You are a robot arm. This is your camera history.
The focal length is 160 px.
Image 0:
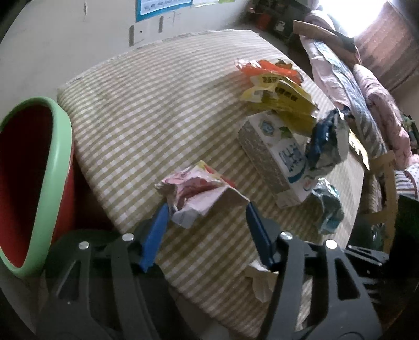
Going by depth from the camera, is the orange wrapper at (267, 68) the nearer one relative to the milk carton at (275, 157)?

Nope.

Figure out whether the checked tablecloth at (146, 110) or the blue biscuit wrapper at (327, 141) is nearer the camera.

The blue biscuit wrapper.

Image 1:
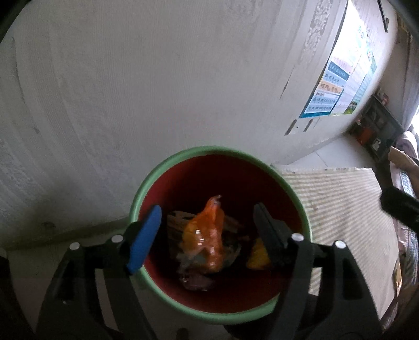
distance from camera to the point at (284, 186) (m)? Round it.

About 0.23 m.

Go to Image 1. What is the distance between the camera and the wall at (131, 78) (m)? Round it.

About 0.21 m.

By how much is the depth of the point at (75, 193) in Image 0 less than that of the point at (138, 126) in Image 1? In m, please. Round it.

0.16 m.

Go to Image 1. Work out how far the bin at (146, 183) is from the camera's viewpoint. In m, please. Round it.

About 0.20 m.

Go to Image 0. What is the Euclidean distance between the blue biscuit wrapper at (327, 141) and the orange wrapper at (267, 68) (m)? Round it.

About 0.18 m.

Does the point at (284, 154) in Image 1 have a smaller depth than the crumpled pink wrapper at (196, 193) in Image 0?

Nope.

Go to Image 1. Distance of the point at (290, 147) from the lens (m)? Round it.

About 0.78 m.

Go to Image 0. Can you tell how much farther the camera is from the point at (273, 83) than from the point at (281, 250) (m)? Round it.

About 0.10 m.

